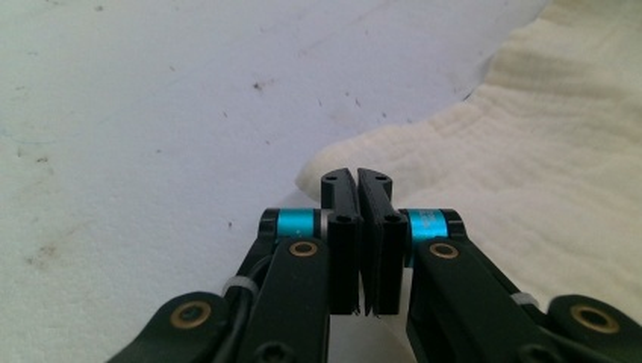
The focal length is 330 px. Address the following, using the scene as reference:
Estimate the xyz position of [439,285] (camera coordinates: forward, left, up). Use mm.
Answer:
(61, -22, -19)

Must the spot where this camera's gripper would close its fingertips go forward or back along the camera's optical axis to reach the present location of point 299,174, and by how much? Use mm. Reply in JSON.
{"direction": "forward", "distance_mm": 40}

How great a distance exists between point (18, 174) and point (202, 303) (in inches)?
6.37

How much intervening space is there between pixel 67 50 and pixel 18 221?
130 millimetres

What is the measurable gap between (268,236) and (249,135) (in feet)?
0.33

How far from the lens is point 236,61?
0.676 ft

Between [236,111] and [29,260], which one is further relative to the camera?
[236,111]

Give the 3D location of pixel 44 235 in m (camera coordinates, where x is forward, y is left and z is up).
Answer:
(0.140, 0.119, -0.023)

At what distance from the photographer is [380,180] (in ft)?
0.32

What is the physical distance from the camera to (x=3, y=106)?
0.606ft

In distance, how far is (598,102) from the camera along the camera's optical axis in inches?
6.75

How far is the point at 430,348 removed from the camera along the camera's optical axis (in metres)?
0.07

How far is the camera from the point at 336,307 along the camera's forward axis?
0.265 ft

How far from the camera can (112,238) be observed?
0.14 meters

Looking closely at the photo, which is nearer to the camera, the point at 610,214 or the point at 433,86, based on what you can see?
the point at 610,214

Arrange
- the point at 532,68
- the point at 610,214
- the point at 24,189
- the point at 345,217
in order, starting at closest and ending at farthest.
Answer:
the point at 345,217, the point at 610,214, the point at 24,189, the point at 532,68

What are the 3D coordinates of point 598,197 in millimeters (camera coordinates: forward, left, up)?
(131, -112, -6)

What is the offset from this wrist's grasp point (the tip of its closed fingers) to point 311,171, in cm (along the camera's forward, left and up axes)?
(3.1, 1.4, 1.2)

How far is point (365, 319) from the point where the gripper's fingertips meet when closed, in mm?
44

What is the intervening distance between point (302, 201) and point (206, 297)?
8.4 centimetres

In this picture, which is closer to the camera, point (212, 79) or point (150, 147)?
point (150, 147)

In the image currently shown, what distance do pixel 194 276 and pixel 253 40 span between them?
0.16 meters

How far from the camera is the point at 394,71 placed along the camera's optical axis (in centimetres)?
19.9

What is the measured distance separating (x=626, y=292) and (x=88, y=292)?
185mm

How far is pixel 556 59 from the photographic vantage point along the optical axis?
18.6 cm

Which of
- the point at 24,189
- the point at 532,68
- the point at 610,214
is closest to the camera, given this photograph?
the point at 610,214

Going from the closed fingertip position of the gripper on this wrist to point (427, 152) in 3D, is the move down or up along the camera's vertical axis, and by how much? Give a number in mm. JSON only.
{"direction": "up", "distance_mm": 21}
